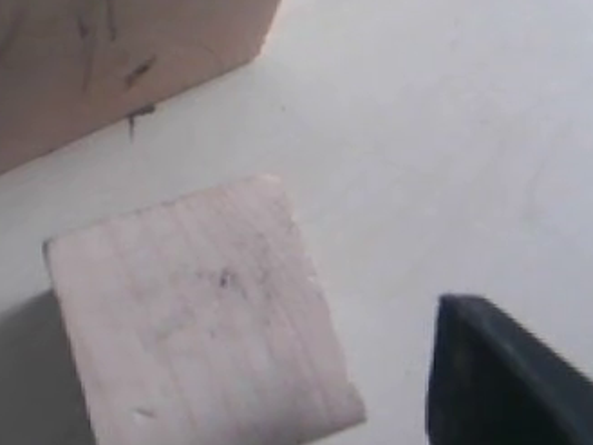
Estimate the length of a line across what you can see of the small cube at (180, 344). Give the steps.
Actual span ≈ 3.7 cm
Opposite edges: (81, 379), (322, 295)
Span in the image = √((322 − 81)² + (379 − 295)²) = 255 px
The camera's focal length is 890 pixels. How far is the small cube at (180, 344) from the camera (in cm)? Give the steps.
Depth = focal length × actual span ÷ span in the image = 890 × 3.7 ÷ 255 = 12.9 cm
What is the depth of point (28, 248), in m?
0.172
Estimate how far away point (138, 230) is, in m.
0.135
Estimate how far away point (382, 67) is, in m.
0.195
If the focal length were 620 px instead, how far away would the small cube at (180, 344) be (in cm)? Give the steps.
Depth = focal length × actual span ÷ span in the image = 620 × 3.7 ÷ 255 = 9.0 cm
